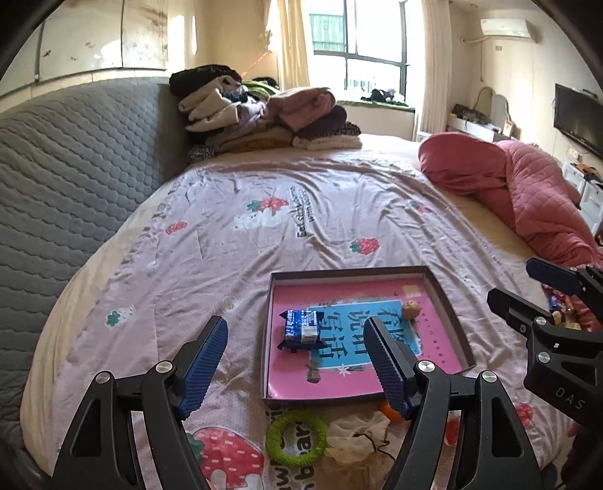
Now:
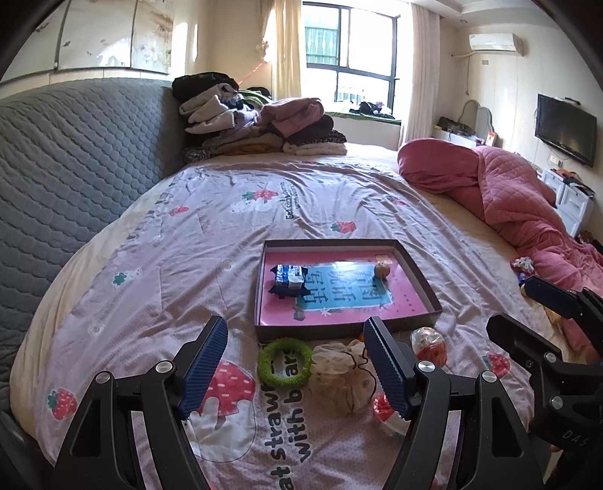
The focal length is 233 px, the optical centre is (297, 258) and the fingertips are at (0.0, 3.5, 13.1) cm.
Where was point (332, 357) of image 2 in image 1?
[349, 441]
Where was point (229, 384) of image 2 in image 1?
[235, 458]
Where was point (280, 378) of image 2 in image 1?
[291, 457]
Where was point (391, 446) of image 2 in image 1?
out of view
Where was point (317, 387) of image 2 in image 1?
[331, 469]
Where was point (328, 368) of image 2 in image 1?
[345, 454]
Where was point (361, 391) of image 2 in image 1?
[378, 469]
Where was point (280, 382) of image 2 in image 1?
[291, 462]
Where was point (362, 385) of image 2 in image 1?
[380, 463]
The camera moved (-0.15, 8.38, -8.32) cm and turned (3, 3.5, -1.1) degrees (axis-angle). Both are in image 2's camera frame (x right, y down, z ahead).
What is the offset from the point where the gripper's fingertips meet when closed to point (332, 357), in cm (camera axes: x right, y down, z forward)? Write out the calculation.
Same point in image 1: (349, 441)
Lens distortion: too large to triangulate
Depth by eye ≈ 25.3 cm
Right of the camera ≈ 4.0 cm
Down from the camera ≈ 11.5 cm
From the fingertips = (right, down, depth) - fingertips = (4.0, 11.5, 25.3) - (0.0, 3.5, 13.1) = (4.0, 8.0, 12.2) cm
If I closed now, would that point be between the fingertips? no
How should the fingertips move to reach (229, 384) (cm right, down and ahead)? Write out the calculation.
Same point in image 1: (235, 458)
Lens distortion: too large to triangulate
Depth by eye ≈ 25.8 cm
Right of the camera ≈ -8.8 cm
Down from the camera ≈ 16.1 cm
From the fingertips = (right, down, depth) - fingertips = (-8.8, 16.1, 25.8) - (0.0, 3.5, 13.1) = (-8.8, 12.6, 12.7) cm
If I closed now, would that point be between the fingertips? no
